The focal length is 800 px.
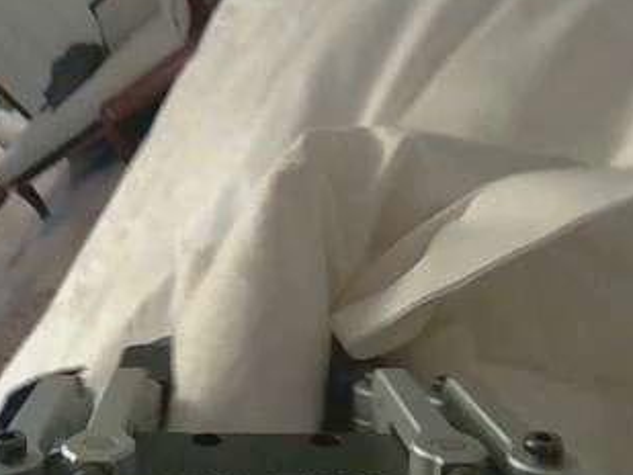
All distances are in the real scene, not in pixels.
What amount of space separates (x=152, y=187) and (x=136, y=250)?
0.553 feet

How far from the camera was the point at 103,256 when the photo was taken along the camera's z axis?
1.04m

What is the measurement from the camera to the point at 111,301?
2.942 feet

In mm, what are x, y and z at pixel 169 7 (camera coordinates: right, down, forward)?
(-621, -971, 3286)

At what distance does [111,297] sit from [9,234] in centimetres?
383.3

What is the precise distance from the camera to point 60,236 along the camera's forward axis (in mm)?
3681

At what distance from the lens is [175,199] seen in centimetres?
99.0

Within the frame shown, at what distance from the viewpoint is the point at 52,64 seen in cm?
419.3

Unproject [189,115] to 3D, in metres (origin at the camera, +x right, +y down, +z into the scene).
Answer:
(-0.198, -0.188, 1.223)

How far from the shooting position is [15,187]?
158.38 inches

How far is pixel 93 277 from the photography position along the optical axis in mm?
1003

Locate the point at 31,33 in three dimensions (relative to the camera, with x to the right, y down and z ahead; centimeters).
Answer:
(-156.0, -111.7, 419.1)

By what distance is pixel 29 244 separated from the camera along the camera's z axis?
13.060 ft

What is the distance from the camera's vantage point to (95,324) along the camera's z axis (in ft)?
2.89
